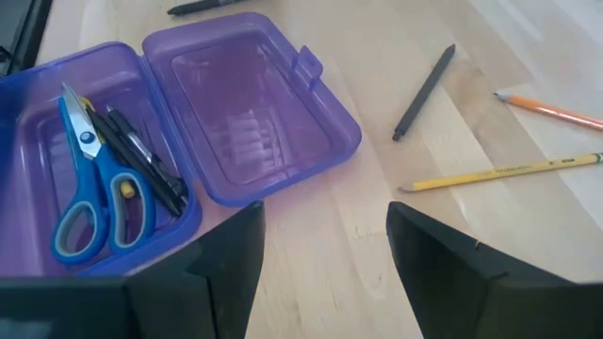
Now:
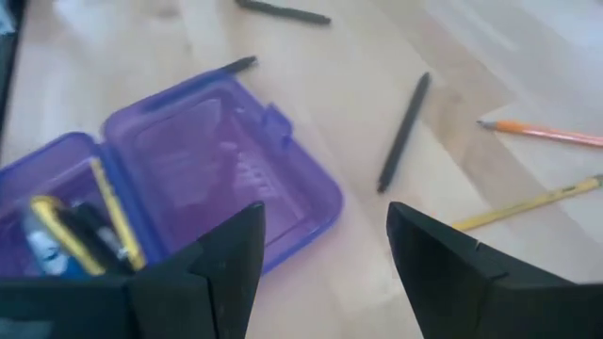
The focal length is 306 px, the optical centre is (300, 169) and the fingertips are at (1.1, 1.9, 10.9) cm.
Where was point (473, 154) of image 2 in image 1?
[485, 121]
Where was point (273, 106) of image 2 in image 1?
[306, 50]
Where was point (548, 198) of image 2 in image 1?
[548, 166]
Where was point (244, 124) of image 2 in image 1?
[276, 63]
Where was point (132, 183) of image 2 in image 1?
[165, 99]
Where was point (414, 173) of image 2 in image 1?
[428, 129]
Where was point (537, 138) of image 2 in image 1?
[546, 116]
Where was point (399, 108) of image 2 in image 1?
[423, 72]
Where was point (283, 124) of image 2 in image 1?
[314, 66]
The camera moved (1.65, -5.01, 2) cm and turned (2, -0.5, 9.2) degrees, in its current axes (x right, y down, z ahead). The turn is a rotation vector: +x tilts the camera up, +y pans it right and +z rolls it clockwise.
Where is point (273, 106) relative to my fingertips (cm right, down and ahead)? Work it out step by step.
In image 1: (306, 50)
Lens distortion: small
Corrected for the turn = (306, 50) rotated by (-2, 0.5, -9.2) degrees = (291, 62)
Disparity in y = 62 − 106 = -44 px
Pixels from centre = 62 − 169 = -107 px
Depth = (focal length × move down − pixels from centre × move ahead) / disparity = (306 × (-5.01) − (-107) × 2) / (-44) = (-1533.06 − (-214)) / (-44) = -1319.06 / (-44) = 30.0 cm
Right of the camera = (x − centre x) × depth / focal length = (273 − 300) × 30.0 / 306 = -2.6 cm
Down from the camera = (y − centre y) × depth / focal length = (106 − 169) × 30.0 / 306 = -6.2 cm
Offset = (right, down, depth) − fingertips = (-2.6, -6.2, 30.0) − (1.1, 1.9, 10.9) = (-3.7, -8.1, 19.1) cm
Between the fingers? no
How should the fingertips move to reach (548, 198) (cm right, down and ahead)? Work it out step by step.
In image 1: (548, 166)
Lens distortion: small
Corrected for the turn = (548, 166) rotated by (-2, 0.5, -9.2) degrees = (549, 137)
Disparity in y = 137 − 198 = -61 px
Pixels from centre = 137 − 169 = -32 px
Depth = (focal length × move down − pixels from centre × move ahead) / disparity = (306 × (-5.01) − (-32) × 2) / (-61) = (-1533.06 − (-64)) / (-61) = -1469.06 / (-61) = 24.1 cm
Right of the camera ≈ 19.8 cm
Down from the camera ≈ 2.3 cm
Offset = (right, down, depth) − fingertips = (19.8, 2.3, 24.1) − (1.1, 1.9, 10.9) = (18.7, 0.4, 13.2) cm
Between the fingers? no
